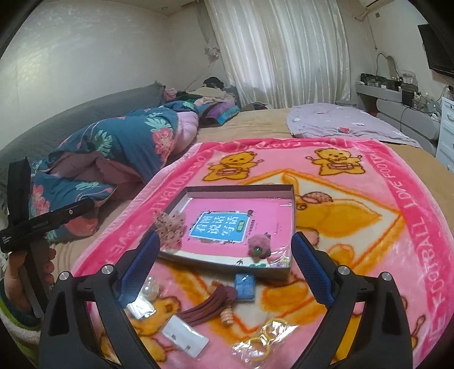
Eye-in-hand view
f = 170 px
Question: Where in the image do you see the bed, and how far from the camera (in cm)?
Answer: (255, 125), 111 centimetres

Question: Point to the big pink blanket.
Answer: (369, 227)

